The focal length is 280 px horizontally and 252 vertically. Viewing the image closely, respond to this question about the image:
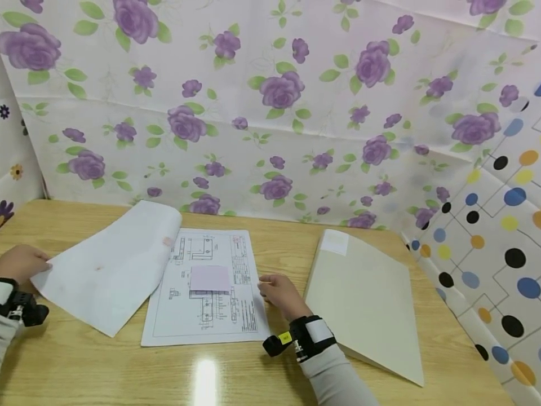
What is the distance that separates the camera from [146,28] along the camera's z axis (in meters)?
0.480

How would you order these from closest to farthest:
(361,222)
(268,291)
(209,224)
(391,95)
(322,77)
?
(268,291)
(322,77)
(391,95)
(209,224)
(361,222)

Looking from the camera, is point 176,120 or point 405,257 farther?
point 405,257

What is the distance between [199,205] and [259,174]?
0.184 m

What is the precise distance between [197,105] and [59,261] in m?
0.429

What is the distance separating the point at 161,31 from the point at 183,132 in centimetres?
20.1

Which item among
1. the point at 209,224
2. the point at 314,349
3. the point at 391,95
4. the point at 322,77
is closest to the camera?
the point at 314,349

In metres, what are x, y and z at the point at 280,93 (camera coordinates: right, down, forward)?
(0.019, -0.245, 0.559)

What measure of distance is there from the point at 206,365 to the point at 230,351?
4.6cm

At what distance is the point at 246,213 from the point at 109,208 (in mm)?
348

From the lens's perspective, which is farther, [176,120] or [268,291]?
[176,120]

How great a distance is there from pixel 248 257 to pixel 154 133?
0.372 metres

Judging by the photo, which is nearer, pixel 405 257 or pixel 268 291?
pixel 268 291

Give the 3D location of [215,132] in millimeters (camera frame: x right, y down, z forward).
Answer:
(-121, -170, 603)

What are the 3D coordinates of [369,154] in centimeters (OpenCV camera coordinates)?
(24.3, -13.2, 69.6)

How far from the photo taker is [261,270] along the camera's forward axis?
0.618m

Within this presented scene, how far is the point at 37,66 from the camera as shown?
468mm

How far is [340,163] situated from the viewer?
2.270 feet

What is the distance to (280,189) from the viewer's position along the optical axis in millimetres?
726

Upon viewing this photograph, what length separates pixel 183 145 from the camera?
61.3cm

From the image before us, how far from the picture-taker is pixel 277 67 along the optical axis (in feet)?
1.737

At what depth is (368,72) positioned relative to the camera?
22.30 inches

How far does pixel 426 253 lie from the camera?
74.6 cm
